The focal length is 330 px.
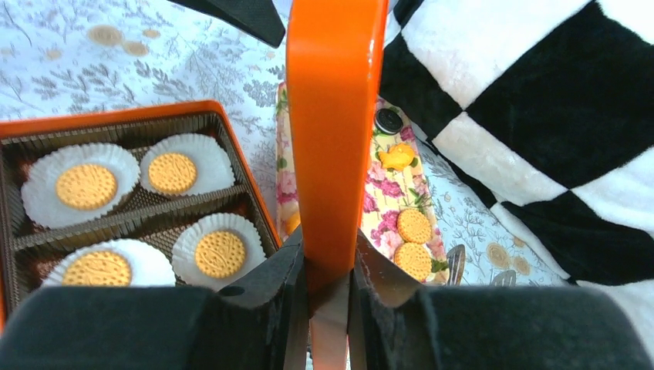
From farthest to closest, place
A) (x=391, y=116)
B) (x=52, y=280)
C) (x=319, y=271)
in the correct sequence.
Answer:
1. (x=391, y=116)
2. (x=52, y=280)
3. (x=319, y=271)

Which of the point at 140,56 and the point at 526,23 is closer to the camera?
the point at 526,23

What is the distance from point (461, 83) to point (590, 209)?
0.204m

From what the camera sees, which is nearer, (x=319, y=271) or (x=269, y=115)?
(x=319, y=271)

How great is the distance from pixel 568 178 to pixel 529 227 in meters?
0.131

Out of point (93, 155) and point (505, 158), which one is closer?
point (93, 155)

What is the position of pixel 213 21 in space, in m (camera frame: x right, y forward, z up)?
(-0.181, 0.513, 0.259)

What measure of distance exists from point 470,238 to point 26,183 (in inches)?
20.03

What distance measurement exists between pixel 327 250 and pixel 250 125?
14.48 inches

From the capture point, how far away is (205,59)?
469 millimetres

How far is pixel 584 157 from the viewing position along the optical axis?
1.164ft

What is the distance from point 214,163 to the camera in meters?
0.369

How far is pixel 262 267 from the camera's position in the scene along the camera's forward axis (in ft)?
0.304

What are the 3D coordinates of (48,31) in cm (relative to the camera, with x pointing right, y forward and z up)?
(-34.6, 40.5, 19.2)

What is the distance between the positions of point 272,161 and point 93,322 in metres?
0.395

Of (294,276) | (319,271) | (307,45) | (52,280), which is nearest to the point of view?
(307,45)

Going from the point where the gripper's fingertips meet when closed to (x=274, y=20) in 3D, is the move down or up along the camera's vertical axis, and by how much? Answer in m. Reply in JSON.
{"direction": "up", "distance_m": 0.102}

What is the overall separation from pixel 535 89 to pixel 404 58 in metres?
0.164

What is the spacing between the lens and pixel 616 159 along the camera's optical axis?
0.340 meters

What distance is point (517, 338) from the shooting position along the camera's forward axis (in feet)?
0.100

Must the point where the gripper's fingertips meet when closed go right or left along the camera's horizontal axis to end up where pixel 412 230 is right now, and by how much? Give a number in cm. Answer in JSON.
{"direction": "right", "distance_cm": 10.6}

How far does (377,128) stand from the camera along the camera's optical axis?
0.515m

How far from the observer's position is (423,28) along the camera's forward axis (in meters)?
0.413

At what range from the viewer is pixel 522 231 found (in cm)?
49.3

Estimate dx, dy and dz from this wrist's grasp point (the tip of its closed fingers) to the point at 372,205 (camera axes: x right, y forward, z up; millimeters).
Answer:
(55, 287, -3)

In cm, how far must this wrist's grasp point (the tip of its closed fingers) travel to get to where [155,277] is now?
22.5

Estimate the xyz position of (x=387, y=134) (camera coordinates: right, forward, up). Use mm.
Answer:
(88, 515, 84)
